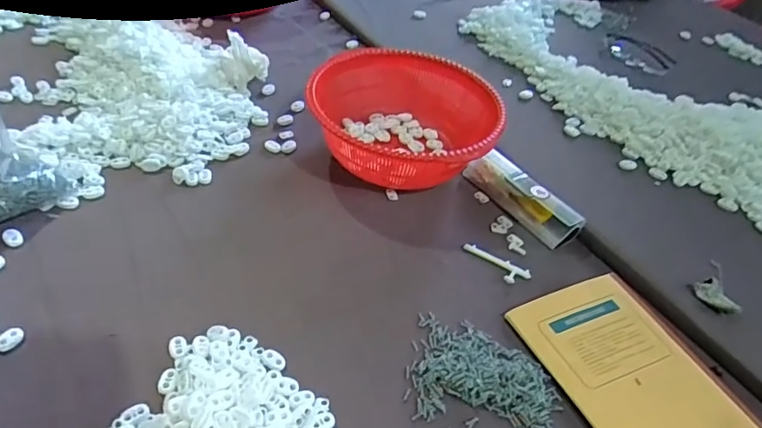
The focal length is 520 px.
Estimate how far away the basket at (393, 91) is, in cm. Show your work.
Opposite edges: (309, 111), (506, 111)
Physical span ~ 24.9 cm
Span in the image = 506 - 309 = 197 px
Depth = focal length * physical span / span in the image = 520 * 24.9 / 197 = 65.7 cm
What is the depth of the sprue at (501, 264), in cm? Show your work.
Opposite edges: (462, 247), (530, 279)
Physical span ~ 8.1 cm
Span in the image = sqrt((530 - 462)**2 + (279 - 247)**2) = 75 px
Depth = focal length * physical span / span in the image = 520 * 8.1 / 75 = 56.2 cm
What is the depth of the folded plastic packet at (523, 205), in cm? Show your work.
Opposite edges: (477, 159), (572, 238)
Physical span ~ 14.8 cm
Span in the image = sqrt((572 - 477)**2 + (238 - 159)**2) = 124 px
Depth = focal length * physical span / span in the image = 520 * 14.8 / 124 = 62.1 cm
